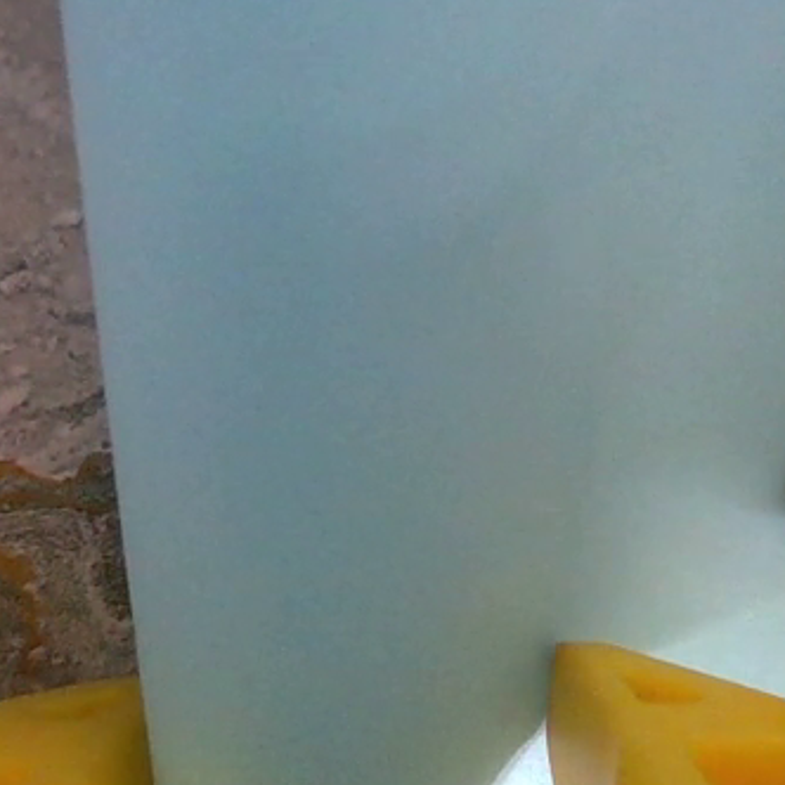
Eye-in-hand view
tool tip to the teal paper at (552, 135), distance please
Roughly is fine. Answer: I'd put it at 6 centimeters.
